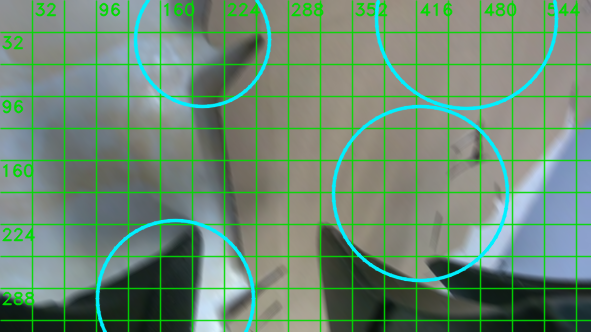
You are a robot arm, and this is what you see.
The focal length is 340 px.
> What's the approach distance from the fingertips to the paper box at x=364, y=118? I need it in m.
0.074 m
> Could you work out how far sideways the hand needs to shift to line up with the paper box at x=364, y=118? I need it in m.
right 0.058 m
